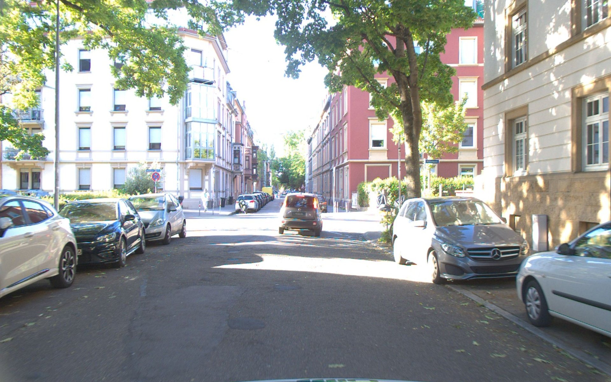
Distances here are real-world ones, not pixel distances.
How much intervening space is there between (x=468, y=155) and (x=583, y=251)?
3718cm

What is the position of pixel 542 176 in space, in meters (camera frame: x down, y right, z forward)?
(-0.30, 6.37, 14.12)

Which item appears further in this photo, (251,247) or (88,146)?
(88,146)

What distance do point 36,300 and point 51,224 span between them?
4.15 feet

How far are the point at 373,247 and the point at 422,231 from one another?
5796 millimetres

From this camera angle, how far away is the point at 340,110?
50.0 m

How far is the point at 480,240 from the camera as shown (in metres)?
9.30

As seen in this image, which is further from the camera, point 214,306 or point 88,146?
point 88,146

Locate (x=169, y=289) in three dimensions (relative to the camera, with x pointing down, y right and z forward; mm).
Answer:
(1516, -2217, 8074)

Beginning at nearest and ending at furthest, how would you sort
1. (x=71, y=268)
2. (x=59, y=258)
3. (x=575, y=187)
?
(x=59, y=258), (x=71, y=268), (x=575, y=187)

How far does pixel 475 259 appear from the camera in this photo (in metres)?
9.10

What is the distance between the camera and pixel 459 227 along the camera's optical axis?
985 centimetres

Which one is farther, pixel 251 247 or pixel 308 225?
pixel 308 225

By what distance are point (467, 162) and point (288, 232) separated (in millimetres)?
25410

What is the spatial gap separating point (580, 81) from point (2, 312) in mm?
12603

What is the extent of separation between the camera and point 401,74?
16396 mm

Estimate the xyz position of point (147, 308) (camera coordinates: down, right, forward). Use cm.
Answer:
(151, -215, 675)

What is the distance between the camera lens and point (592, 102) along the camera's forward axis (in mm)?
12519

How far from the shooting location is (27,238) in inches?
287

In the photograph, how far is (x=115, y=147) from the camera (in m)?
44.9

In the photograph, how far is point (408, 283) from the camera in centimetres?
951

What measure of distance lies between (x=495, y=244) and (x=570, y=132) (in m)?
5.36

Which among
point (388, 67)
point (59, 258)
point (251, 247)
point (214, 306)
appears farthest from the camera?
point (388, 67)
